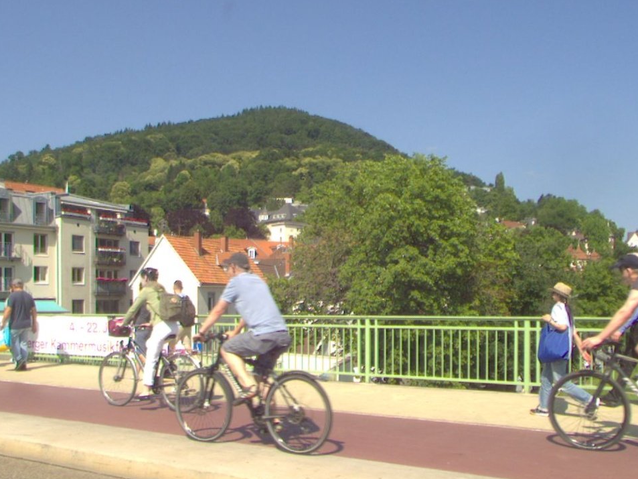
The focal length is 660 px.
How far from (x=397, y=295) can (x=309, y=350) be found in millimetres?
24727

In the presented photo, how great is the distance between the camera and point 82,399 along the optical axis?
29.2ft

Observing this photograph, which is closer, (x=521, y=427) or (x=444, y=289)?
(x=521, y=427)

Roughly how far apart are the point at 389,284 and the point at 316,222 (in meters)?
5.66

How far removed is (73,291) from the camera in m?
57.4

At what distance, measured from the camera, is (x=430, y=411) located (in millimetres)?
7950

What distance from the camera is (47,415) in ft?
25.1

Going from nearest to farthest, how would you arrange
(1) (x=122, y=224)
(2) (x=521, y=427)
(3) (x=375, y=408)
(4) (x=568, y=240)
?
(2) (x=521, y=427), (3) (x=375, y=408), (4) (x=568, y=240), (1) (x=122, y=224)

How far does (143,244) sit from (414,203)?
39.4m

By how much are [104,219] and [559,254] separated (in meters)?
43.1

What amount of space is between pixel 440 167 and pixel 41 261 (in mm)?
37796

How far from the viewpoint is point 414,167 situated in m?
33.4

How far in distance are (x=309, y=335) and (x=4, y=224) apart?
54.1 meters

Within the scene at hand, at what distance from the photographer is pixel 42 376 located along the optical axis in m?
11.5

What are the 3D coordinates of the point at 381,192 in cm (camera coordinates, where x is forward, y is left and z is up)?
(3466, -324, 229)

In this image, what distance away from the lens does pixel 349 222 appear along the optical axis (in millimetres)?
37301

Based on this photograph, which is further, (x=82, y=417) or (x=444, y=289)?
(x=444, y=289)

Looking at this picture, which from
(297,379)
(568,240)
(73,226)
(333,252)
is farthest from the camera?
(73,226)

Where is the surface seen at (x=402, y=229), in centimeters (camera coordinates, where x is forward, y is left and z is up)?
(3201, -397, 43)

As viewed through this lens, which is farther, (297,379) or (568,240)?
(568,240)

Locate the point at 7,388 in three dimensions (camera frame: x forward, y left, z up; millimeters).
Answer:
(9772, 4800, -2209)

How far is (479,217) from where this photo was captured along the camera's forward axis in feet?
116

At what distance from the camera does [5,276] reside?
176ft
